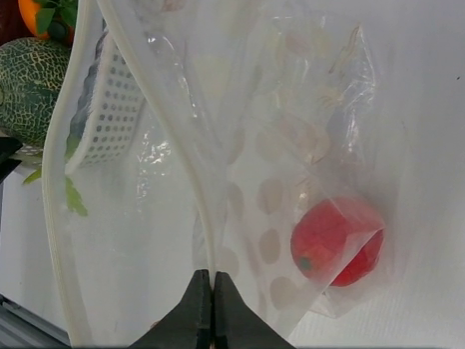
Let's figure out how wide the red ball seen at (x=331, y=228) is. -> 7.2 cm
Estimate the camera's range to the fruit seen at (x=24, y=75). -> 39.1 cm
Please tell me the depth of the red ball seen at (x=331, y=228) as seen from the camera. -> 32.4 cm
